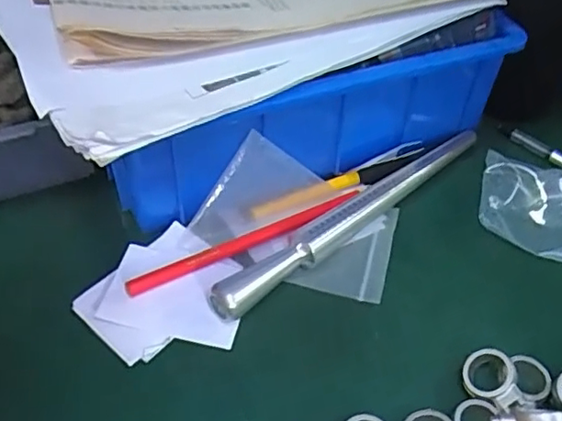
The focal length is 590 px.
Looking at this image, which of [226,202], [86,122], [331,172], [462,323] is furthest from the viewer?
[331,172]

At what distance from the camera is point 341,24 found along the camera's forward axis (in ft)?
1.176

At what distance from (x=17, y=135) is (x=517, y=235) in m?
0.312

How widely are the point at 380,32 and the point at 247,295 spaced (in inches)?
7.02

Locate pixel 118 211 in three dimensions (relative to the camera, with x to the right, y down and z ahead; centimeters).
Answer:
(-10.2, 0.1, 37.7)

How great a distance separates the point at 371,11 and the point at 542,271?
0.638 ft

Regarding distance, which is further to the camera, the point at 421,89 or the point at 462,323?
the point at 421,89

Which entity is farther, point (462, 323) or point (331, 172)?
point (331, 172)

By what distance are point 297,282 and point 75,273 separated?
127 mm

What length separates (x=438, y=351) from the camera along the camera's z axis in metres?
0.311

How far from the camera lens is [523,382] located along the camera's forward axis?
30.1 cm

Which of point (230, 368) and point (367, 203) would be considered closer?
point (230, 368)

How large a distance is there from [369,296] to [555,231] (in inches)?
5.23

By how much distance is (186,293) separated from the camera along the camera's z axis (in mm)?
334

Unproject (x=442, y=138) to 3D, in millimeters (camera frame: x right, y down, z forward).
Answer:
(118, -53, 423)

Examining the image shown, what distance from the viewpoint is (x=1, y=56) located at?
0.382m

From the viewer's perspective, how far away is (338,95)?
0.349 m

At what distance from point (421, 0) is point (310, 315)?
20.7 centimetres

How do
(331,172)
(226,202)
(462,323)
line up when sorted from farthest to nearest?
(331,172) → (226,202) → (462,323)

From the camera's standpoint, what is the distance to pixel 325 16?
359 millimetres

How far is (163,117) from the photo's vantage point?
301 mm

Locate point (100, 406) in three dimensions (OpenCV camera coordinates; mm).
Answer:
(-87, 96, 292)

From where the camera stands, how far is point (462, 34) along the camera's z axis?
1.246ft
